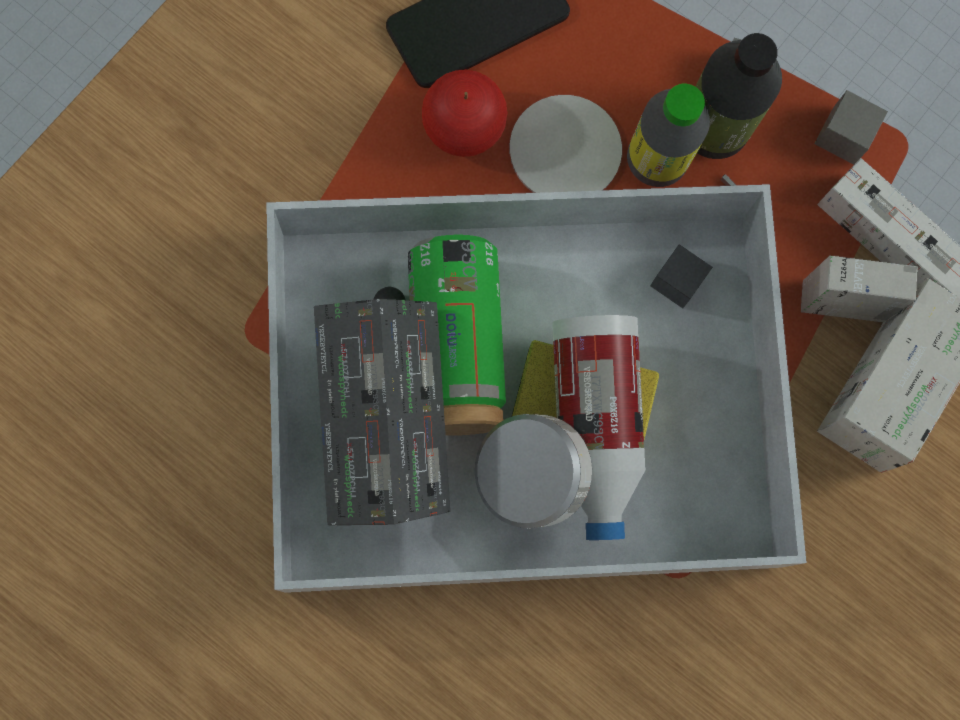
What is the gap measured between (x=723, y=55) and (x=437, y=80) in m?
0.233

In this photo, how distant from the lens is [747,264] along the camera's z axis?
3.740ft

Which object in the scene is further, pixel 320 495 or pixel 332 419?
pixel 320 495

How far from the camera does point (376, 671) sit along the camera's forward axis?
1.069 metres

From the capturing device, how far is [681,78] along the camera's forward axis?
1.177 m

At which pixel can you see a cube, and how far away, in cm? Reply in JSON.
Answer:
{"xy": [851, 127], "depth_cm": 113.2}

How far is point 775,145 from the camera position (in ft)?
3.832

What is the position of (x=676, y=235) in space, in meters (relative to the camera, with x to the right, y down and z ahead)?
(0.166, -0.105, 1.145)

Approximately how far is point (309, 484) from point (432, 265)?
0.204 meters

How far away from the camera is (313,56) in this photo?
45.99 inches

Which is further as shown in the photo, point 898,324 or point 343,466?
point 898,324

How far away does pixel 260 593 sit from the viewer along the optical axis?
1.077m

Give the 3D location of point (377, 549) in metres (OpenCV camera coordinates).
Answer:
(-0.082, 0.152, 1.083)

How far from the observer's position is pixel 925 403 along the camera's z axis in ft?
3.454

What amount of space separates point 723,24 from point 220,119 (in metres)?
1.175

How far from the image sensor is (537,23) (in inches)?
46.16

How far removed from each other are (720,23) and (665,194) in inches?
44.52

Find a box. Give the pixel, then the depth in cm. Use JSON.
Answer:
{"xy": [381, 411], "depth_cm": 96.7}

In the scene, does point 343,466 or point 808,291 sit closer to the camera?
point 343,466
